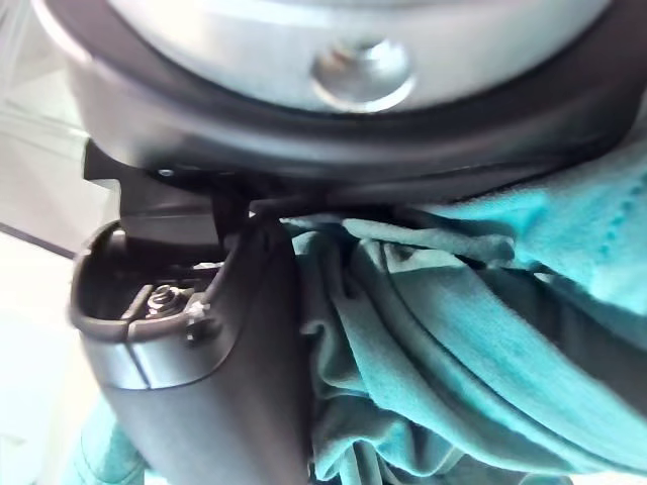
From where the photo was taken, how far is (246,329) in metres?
0.060

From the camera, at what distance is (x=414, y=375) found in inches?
2.67

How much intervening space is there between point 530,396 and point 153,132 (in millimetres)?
87

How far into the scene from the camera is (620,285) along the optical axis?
0.054 meters

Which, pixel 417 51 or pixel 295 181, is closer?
pixel 417 51

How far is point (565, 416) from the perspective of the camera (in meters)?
0.060

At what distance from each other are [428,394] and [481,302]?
0.024 metres

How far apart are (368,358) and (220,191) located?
0.048 m

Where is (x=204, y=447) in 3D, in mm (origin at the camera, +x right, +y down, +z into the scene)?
(-26, 42, 64)

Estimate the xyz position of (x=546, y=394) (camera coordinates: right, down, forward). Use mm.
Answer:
(43, 29, 60)

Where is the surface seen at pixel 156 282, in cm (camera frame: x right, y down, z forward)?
(-3.6, 0.7, 6.4)

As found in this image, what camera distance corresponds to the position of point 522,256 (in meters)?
0.061

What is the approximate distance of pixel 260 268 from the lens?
0.212 feet

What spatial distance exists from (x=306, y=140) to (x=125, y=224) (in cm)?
4.2

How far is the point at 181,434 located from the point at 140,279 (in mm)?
33

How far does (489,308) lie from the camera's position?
6.2 cm

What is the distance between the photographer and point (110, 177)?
64 mm

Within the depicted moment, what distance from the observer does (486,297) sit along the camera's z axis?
62mm

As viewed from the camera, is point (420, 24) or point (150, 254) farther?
point (150, 254)

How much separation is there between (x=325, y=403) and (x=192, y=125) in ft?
0.234
